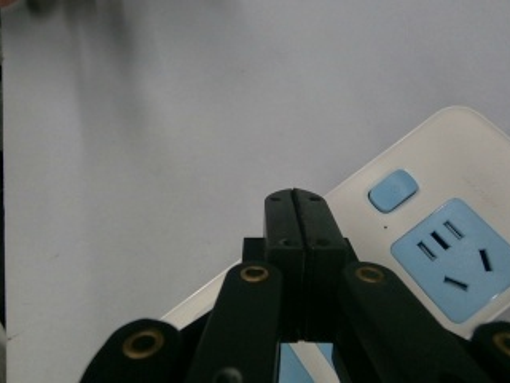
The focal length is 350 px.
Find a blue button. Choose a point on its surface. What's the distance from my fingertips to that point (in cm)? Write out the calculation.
Where the fingertips would meet: pixel (283, 211), depth ≈ 11.2 cm
Blue button: pixel (394, 190), depth ≈ 13.6 cm
Forward = object depth − fingertip depth = 13.6 − 11.2 = 2.4 cm
Right of the fingertips ≈ 4.5 cm
Down from the fingertips ≈ -0.7 cm
Straight-line distance = √(forward² + right² + down²) = √(2.4² + 4.5² + (-0.7)²) = 5.1 cm
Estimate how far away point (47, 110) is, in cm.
23.3
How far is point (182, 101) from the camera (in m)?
0.212
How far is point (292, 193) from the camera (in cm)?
10.1
